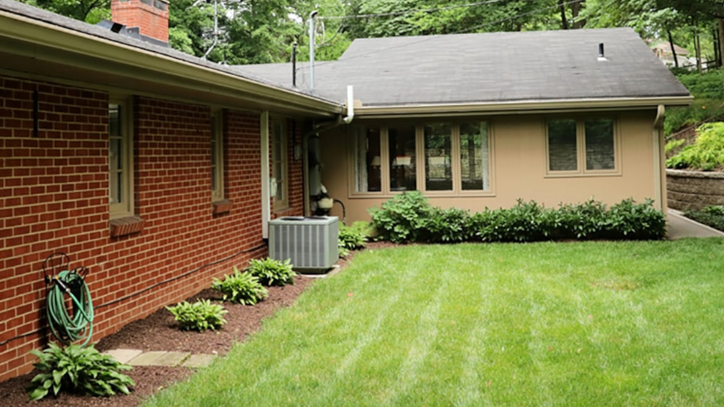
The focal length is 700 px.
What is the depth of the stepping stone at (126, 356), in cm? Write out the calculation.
Edges: (105, 352), (141, 353)
Physical size ~ 27.7 cm
Apparent size = sqrt((141 - 105)**2 + (353 - 352)**2) = 36 px
Depth = focal length * physical size / apparent size = 700 * 27.7 / 36 = 538.6 cm
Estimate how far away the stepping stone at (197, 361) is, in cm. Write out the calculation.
Edges: (181, 364), (217, 356)
Physical size ~ 27.3 cm
Apparent size = sqrt((217 - 181)**2 + (364 - 356)**2) = 37 px
Depth = focal length * physical size / apparent size = 700 * 27.3 / 37 = 516.5 cm
